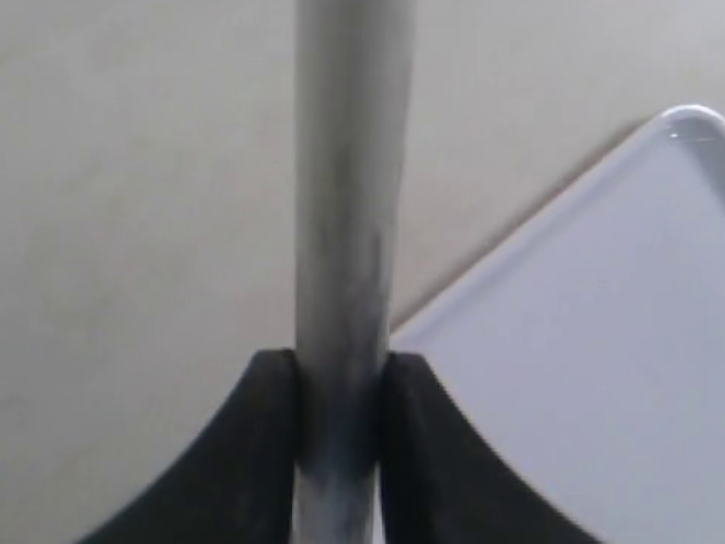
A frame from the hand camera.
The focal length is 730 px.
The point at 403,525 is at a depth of 9.4 centimeters.
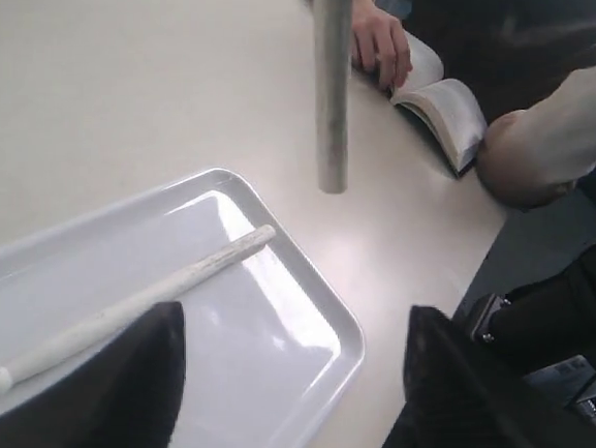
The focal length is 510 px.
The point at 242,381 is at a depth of 32.9 centimeters.
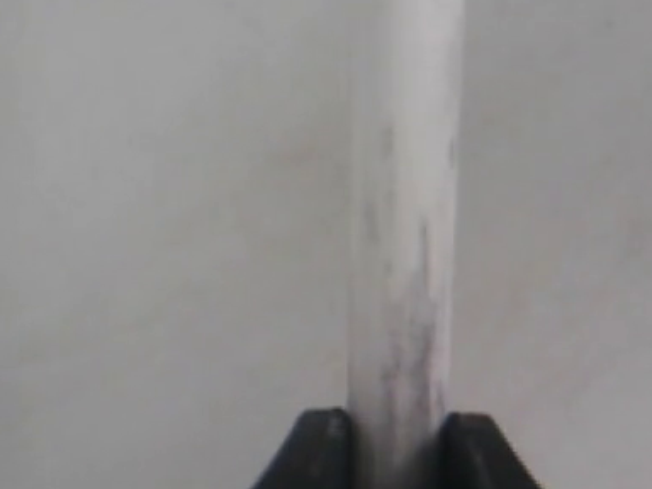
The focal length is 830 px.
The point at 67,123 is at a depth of 23.5 centimeters.
